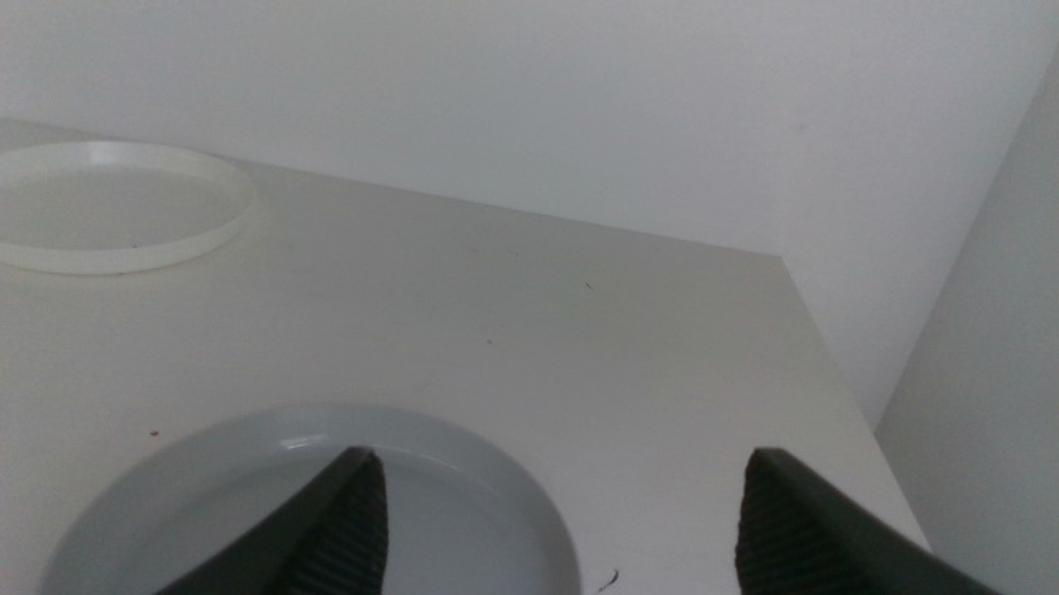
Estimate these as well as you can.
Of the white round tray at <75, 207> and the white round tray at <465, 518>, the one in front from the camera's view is the white round tray at <465, 518>.
